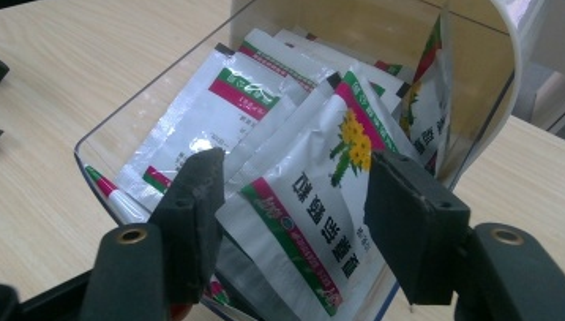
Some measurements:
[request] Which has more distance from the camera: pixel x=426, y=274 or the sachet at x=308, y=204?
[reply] The sachet at x=308, y=204
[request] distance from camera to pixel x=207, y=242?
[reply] ~7.5 cm
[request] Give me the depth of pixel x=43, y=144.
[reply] ~28.7 cm
